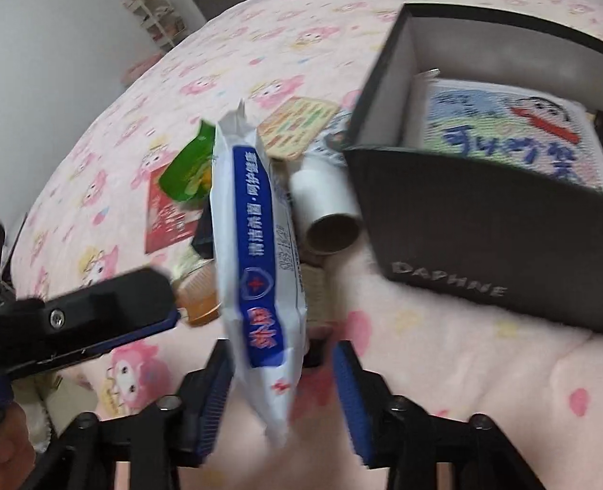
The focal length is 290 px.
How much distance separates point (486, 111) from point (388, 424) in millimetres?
225

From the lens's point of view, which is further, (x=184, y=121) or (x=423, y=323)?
(x=184, y=121)

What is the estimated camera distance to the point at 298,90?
0.335 meters

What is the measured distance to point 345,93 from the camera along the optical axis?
0.969ft

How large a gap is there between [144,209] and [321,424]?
0.300 m

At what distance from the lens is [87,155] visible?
55.0 cm

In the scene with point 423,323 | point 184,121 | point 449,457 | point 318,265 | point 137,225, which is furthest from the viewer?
point 184,121

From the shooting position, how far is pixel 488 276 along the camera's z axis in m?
0.131

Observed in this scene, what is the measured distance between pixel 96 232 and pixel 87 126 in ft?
6.564

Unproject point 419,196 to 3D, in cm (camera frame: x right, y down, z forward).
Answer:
(4.8, -2.0, 11.0)

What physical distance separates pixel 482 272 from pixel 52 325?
0.183 metres

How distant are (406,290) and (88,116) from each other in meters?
2.376

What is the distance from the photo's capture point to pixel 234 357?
0.343ft

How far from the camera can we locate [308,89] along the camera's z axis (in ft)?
1.074

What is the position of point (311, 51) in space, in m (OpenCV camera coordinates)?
(0.022, -0.321, 0.407)

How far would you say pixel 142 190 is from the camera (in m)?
0.340

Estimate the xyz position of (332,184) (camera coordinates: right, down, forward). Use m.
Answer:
(0.021, -0.041, 0.194)

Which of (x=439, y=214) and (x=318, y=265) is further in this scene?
(x=318, y=265)

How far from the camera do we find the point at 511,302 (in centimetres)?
13.8

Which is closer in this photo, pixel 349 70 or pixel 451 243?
pixel 451 243

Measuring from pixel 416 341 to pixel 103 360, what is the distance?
274 mm

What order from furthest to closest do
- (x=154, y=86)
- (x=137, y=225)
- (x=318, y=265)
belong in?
1. (x=154, y=86)
2. (x=137, y=225)
3. (x=318, y=265)

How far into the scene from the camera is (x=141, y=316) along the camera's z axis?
0.078 meters
